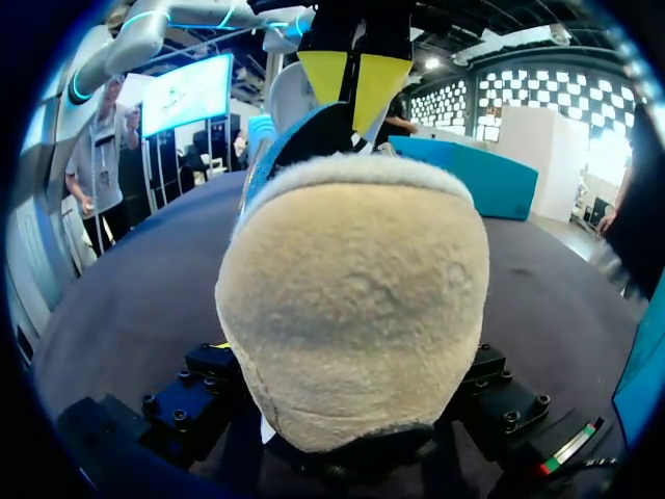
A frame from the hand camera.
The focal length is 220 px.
Please identify which of pixel column 376, row 385 and pixel column 176, row 178 is nearest the camera. -> pixel column 376, row 385
Please identify which of pixel column 348, row 76 and pixel column 182, row 168 is nearest the camera. -> pixel column 348, row 76
Please identify which of pixel column 187, row 169 and pixel column 367, row 110 is nearest the camera. -> pixel column 367, row 110
